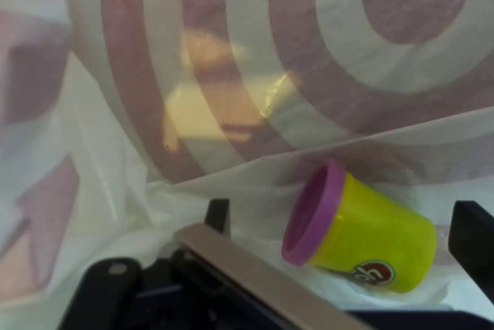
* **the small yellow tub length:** 3 inches
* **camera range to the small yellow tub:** 7 inches
